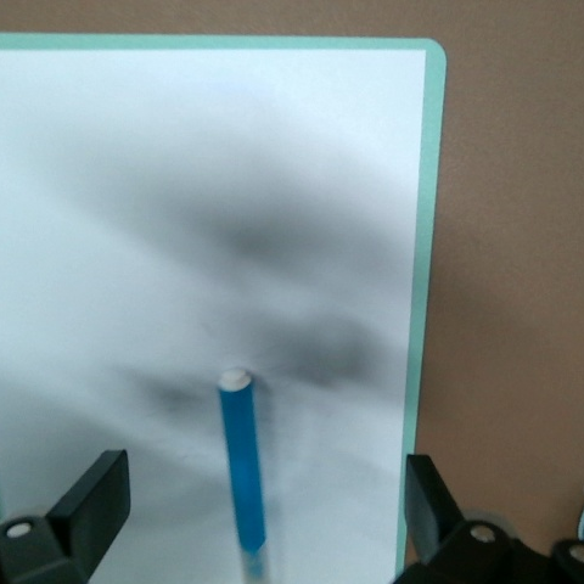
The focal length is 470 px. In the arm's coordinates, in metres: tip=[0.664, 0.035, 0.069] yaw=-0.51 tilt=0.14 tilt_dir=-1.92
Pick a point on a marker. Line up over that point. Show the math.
Marker: at (235, 386)
Going straight down, the gripper lands at: (275, 380)
Offset right in the image ~ -0.018 m
Offset up in the image ~ 0.002 m
Image right, in the arm's axes = (cos(yaw), sin(yaw)) = (cos(-0.51), sin(-0.51)) = (0.873, -0.488)
Image up, in the arm's axes = (-sin(yaw), cos(yaw)) = (0.488, 0.873)
Move = offset right * image right + offset up * image up = -0.018 * (0.873, -0.488) + 0.002 * (0.488, 0.873) = (-0.015, 0.011) m
Target = tip + move = (0.664, 0.035) + (-0.015, 0.011) = (0.649, 0.046) m
Length of the move = sqrt((-0.015)**2 + 0.011**2) = 0.019 m
Already lined up (within 0.02 m)? 0.019 < 0.02, so yes
